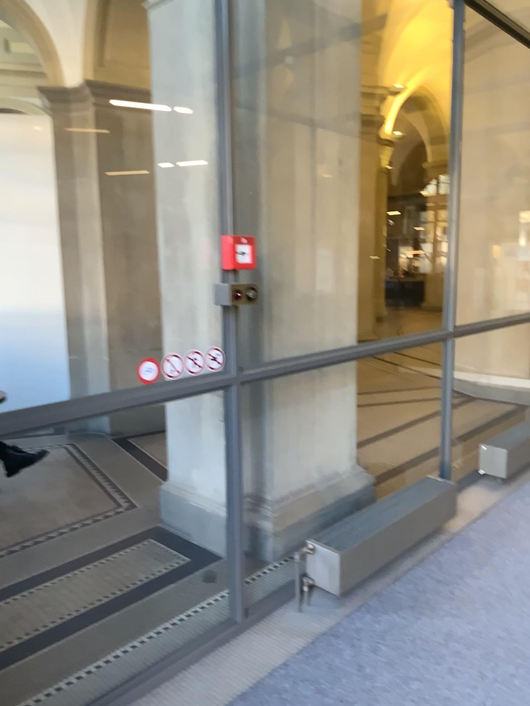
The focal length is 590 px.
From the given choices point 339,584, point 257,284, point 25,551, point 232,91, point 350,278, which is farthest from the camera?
point 350,278

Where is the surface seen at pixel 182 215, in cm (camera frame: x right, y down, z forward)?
(-45, -72, 325)

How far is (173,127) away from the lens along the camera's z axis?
3.20 meters

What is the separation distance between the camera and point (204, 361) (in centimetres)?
237

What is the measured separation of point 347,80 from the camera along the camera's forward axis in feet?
11.4

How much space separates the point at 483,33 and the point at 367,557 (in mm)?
3666

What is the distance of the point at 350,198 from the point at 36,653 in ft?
9.57

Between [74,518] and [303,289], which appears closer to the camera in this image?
[303,289]

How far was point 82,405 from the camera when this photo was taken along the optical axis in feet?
6.48

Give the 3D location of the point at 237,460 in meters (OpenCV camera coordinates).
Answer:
(-0.12, 0.51, 2.59)

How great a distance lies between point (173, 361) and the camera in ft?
7.72

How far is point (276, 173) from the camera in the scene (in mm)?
3146

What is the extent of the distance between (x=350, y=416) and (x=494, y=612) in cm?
147

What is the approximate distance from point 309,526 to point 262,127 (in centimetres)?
226

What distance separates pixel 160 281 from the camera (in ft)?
11.0

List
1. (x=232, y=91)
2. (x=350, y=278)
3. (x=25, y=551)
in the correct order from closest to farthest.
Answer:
(x=232, y=91)
(x=25, y=551)
(x=350, y=278)

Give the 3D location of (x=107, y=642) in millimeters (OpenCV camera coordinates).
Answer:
(-672, 1281, 2520)

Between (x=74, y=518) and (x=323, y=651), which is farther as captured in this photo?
(x=74, y=518)

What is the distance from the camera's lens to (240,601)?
8.85 feet

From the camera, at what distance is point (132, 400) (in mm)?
2105

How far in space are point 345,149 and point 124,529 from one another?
8.86 feet

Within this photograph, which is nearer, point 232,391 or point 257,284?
point 232,391

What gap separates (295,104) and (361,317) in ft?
4.90
